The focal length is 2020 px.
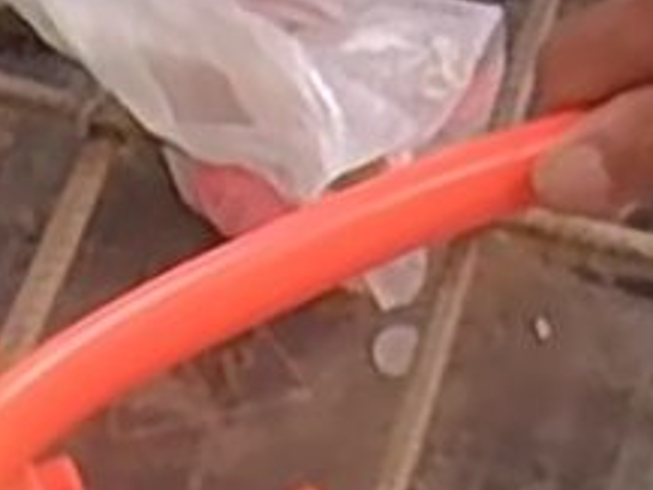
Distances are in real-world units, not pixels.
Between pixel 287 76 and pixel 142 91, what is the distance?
0.246ft

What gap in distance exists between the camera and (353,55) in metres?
0.769

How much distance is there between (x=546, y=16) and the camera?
84.3cm

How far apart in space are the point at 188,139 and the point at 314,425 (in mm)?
128

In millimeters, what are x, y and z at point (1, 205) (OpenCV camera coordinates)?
(-139, -17, 862)

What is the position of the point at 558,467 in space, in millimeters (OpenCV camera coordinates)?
(90, 87, 785)

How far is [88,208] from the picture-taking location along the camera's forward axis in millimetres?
789

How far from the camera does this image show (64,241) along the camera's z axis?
0.787 m

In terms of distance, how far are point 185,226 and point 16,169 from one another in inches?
3.25

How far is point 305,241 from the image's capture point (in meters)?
0.491

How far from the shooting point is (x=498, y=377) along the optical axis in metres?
0.803

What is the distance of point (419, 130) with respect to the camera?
2.521 feet

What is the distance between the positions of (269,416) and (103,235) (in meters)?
0.106

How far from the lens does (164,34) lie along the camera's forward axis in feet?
2.569

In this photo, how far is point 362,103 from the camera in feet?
2.442

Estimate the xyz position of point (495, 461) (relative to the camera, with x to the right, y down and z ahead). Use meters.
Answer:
(0.066, 0.084, 0.786)

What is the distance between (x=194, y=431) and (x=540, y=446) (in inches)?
5.36
